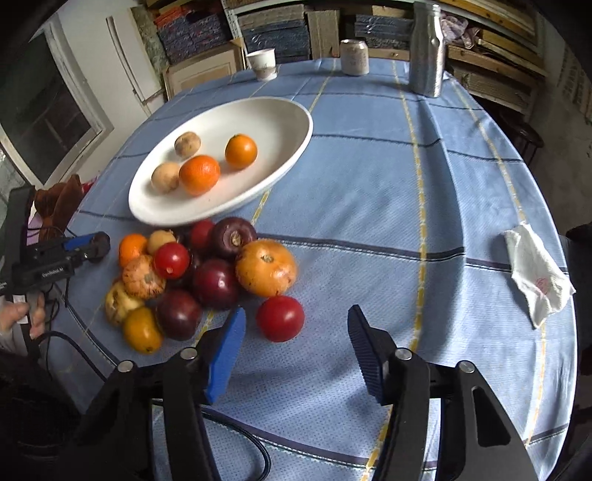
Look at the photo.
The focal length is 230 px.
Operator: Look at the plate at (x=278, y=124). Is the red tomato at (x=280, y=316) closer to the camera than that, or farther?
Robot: Closer.
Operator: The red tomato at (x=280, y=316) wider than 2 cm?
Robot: Yep.
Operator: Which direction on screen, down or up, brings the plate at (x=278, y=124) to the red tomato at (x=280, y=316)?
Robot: Down.
